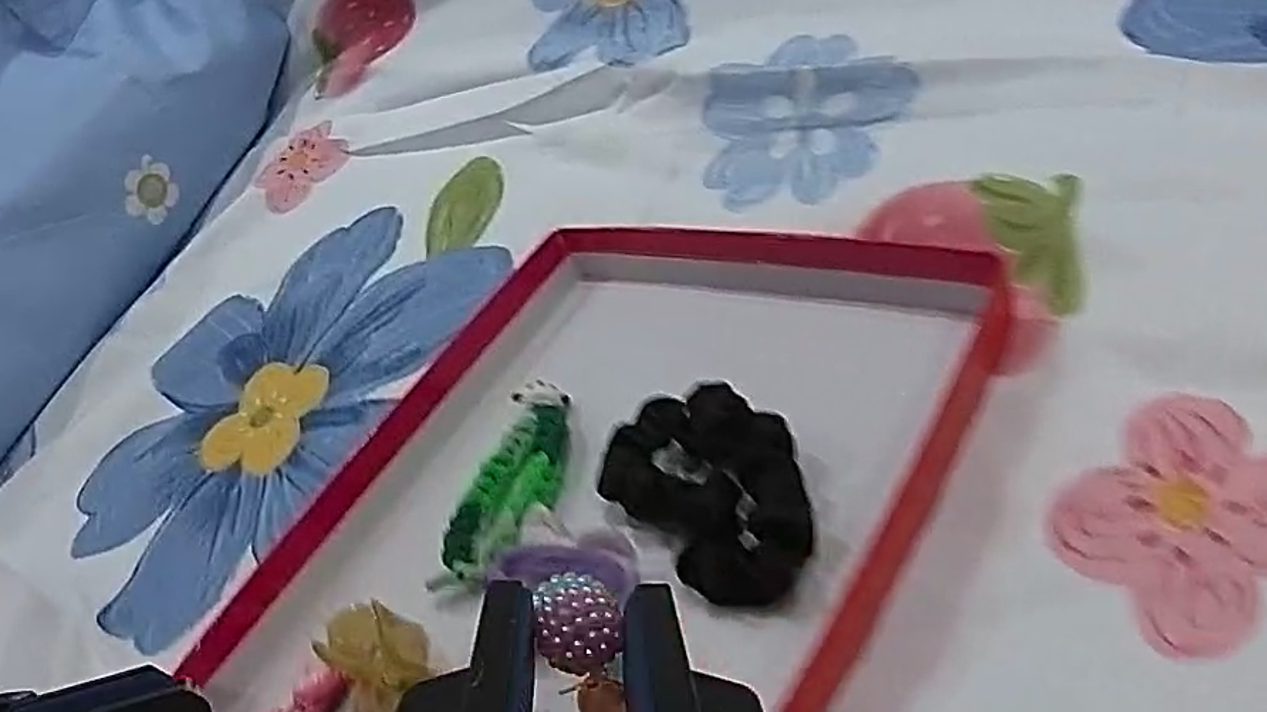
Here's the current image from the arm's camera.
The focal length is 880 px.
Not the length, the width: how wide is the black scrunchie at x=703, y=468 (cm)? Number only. 4.7
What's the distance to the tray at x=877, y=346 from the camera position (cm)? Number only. 29.5
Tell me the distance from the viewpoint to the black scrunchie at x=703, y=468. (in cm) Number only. 27.4
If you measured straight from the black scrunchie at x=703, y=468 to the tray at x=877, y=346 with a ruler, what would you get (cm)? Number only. 8.0
